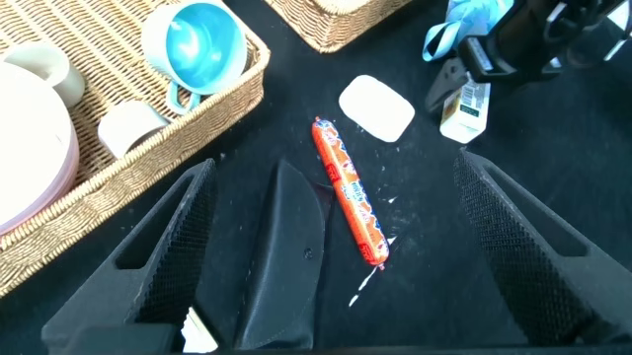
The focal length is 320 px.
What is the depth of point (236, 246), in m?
0.309
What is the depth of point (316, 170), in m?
0.354
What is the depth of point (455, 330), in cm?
31.8
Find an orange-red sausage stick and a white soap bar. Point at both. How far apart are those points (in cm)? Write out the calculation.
Orange-red sausage stick: pixel (371, 242), depth ≈ 31.0 cm
White soap bar: pixel (373, 105), depth ≈ 38.9 cm
Gap across the image ≈ 15.2 cm
Depth gap = 38.9 - 31.0 = 7.9 cm
Straight-line distance = √(gap across the image² + depth gap²) = √(15.2² + 7.9²) = 17.1 cm
